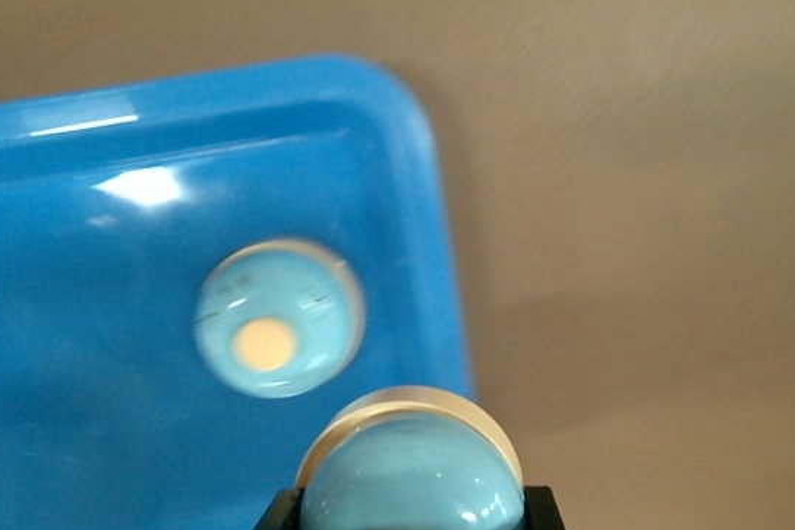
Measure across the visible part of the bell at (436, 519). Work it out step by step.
Real size ≈ 5.3 cm
Opposite edges: (301, 525), (523, 516)
Apparent size = √((523 - 301)² + (525 - 516)²) = 222 px
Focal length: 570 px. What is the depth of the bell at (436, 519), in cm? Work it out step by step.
Distance = focal length · real size / apparent size = 570 · 5.3 / 222 = 13.6 cm
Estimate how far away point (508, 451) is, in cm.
15.1
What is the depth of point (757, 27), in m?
0.227
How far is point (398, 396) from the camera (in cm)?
15.2
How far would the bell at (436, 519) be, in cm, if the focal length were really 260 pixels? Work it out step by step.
Distance = focal length · real size / apparent size = 260 · 5.3 / 222 = 6.2 cm
